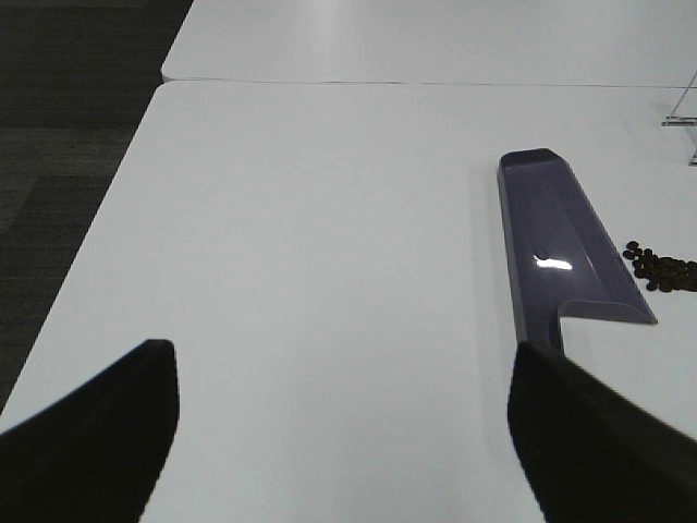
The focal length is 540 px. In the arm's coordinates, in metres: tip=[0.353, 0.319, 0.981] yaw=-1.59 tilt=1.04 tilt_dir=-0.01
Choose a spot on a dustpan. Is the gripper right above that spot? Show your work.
Dustpan: at (561, 246)
Spot straight below the gripper: below the picture
Gap right in the picture ≈ 0.185 m
Gap up in the picture ≈ 0.229 m
Picture right, in the arm's axes = (cos(yaw), sin(yaw)) = (cos(-1.59), sin(-1.59)) = (-0.019, -1.000)
Picture up, in the arm's axes = (-sin(yaw), cos(yaw)) = (1.000, -0.019)
Move = gap right * picture right + gap up * picture up = 0.185 * (-0.019, -1.000) + 0.229 * (1.000, -0.019) = (0.225, -0.189) m
Goal = tip + move = (0.353, 0.319) + (0.225, -0.189) = (0.578, 0.130) m
Distance to move = sqrt(0.225^2 + (-0.189)^2) = 0.294 m
Lined up (within 0.02 m)? 0.294 >= 0.02, so no
